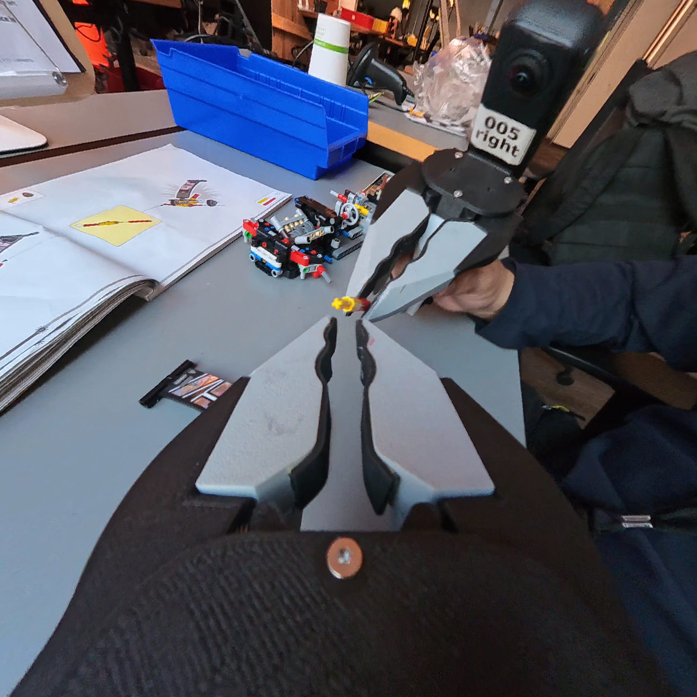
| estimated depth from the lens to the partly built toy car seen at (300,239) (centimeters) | 30 |
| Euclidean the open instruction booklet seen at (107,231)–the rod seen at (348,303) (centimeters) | 27 |
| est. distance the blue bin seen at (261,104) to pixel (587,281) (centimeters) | 49 |
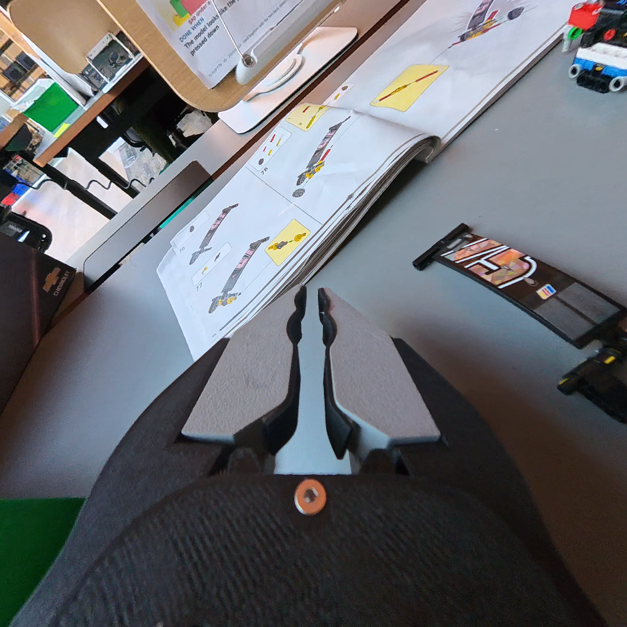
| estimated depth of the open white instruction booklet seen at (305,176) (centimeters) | 26 |
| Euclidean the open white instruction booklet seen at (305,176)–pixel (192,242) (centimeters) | 15 |
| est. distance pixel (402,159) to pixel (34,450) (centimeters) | 44 |
